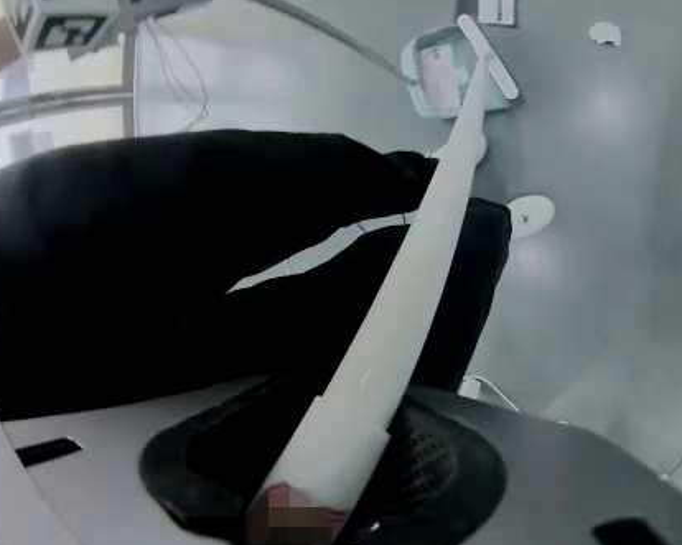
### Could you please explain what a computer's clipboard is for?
A clipboard temporarily holds text, images or files that you have copied or cut so you can paste them elsewhere.

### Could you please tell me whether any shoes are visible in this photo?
Yes, at least one white shoe is visible on the floor.

### Please determine how far apart the spot at pixel (485, 377) and the dustpan seen at (435, 76) are. No need to be exact. Reply in plain English.
1055 mm or so.

### The spot at pixel (527, 109) nearer to the lens than the spot at pixel (485, 377)?
Yes

### The dustpan seen at (435, 76) — depth? No need to be exact. Reply in plain English.
It's 591 mm away.

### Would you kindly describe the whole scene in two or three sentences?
The view looks down past a person in black trousers and white shoes standing on a smooth grey floor. A long white pole stretches away from the camera towards a light teal dustpan with something pale and flat in it. A black-and-white marker pattern and some cables can be seen towards the upper left.

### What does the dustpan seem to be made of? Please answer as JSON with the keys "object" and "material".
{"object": "dustpan", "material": "plastic"}

